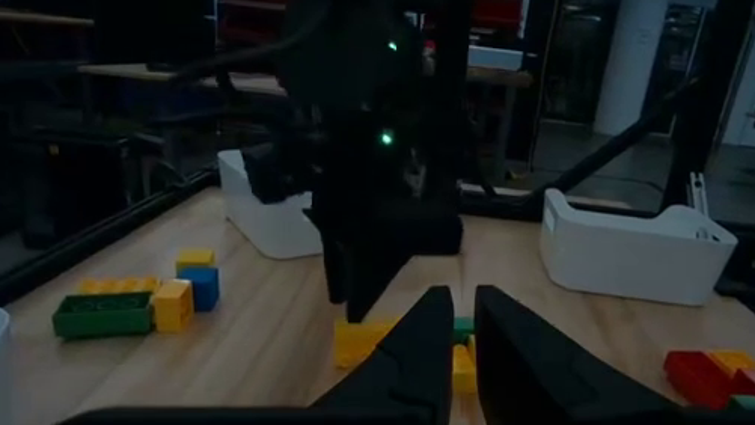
Operator: pointing at the red block at pixel <699, 380>: required horizontal and vertical move
Measure in cm. Use signs: + is right and up.
Robot: [20.2, -18.2]
Operator: Shift the hand to face the green block at pixel <94, 315>: how much over and up or down? Measure in cm. Positive means right and up.
Robot: [-26.3, -13.4]
Operator: Is the fingertip distance to the blue cube shorter than 20 cm? (Y/N)
Robot: N
Operator: Still short of the green block at pixel <94, 315> after the jaws advance 30 cm straight ahead? (Y/N)
Robot: N
Operator: How far forward must the end effector still travel before its fingertips draw even with the red block at pixel <699, 380>? Measure in cm.
Robot: 21.5
